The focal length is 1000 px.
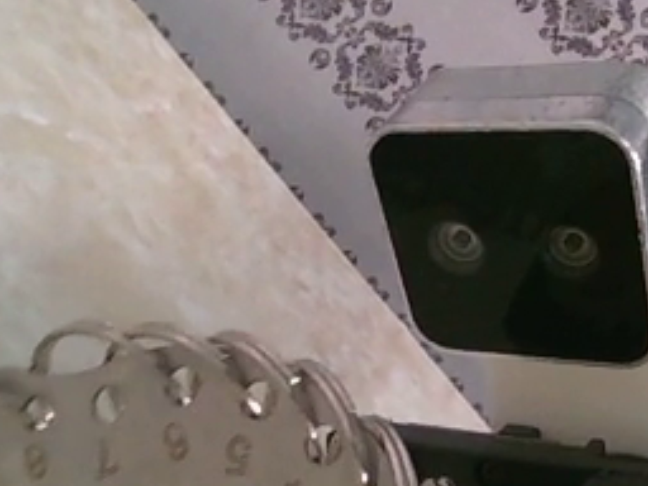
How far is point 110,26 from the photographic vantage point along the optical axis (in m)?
0.563

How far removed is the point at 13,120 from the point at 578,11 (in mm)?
368

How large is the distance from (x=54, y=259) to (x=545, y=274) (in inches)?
10.99

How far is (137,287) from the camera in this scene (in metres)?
0.423

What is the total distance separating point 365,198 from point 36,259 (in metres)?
0.346

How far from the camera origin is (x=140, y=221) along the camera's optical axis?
458mm

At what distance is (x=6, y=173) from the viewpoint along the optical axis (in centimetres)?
40.4

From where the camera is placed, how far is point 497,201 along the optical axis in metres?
0.144

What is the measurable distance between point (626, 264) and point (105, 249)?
0.312 meters

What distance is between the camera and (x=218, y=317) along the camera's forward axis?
18.04 inches

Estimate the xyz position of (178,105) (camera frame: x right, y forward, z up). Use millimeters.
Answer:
(-79, 568, 77)

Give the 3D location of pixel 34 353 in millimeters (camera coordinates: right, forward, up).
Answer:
(-96, 350, -37)

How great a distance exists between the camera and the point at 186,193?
509mm

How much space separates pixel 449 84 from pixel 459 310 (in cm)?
3.6

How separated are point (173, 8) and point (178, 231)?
0.278m

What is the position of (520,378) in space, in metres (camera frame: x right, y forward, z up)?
(0.034, 0.170, -0.023)

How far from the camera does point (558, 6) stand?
633 mm

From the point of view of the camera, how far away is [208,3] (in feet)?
2.283
